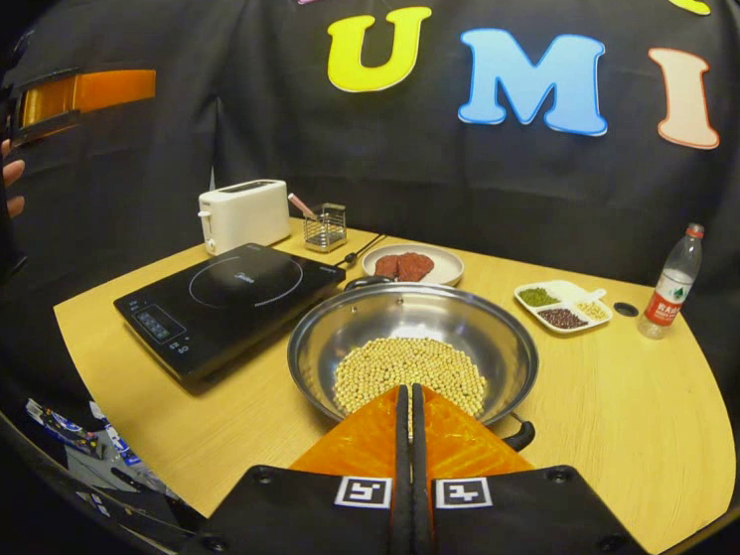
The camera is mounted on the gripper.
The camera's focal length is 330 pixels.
From the camera's viewpoint, the closer of the white toaster @ (244, 214) and the red label @ (663, 312) is the red label.
From the camera's viewpoint, the closer of the flat black induction cooktop @ (226, 296) and pixel (195, 376) is pixel (195, 376).
From the camera's viewpoint, the closer of pixel (205, 442) and pixel (222, 219) is pixel (205, 442).
From the camera's viewpoint, the closer of pixel (502, 87) and pixel (584, 463) is pixel (584, 463).
Along the camera's viewing axis, pixel (579, 235) is 63cm out.
From the viewpoint of this photo, pixel (218, 201) is 59cm away.
The straight-line distance between the flat black induction cooktop @ (226, 296) and the white toaster @ (244, 214) is 28cm.
